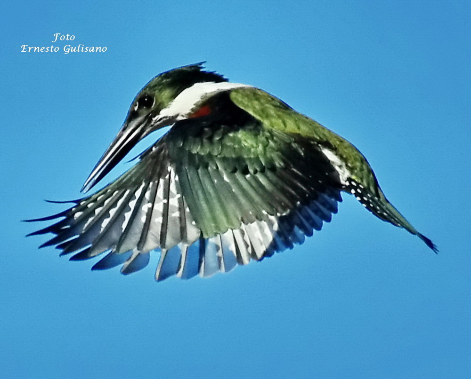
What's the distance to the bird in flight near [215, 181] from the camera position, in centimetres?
The bird in flight near [215, 181] sits about 54.0 cm away.
